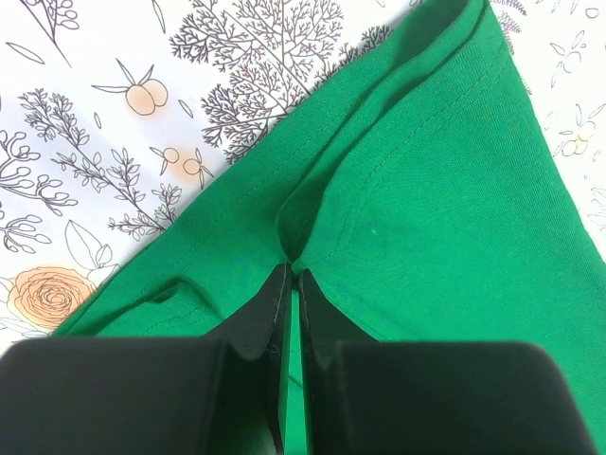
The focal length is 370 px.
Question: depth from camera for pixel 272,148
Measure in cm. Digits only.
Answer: 14.9

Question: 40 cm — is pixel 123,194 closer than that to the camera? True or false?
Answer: True

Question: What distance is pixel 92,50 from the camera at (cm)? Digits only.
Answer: 12.4

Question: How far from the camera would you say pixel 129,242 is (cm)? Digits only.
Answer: 16.3

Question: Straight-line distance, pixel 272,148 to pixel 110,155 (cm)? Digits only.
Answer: 6.3

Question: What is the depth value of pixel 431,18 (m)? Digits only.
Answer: 0.135

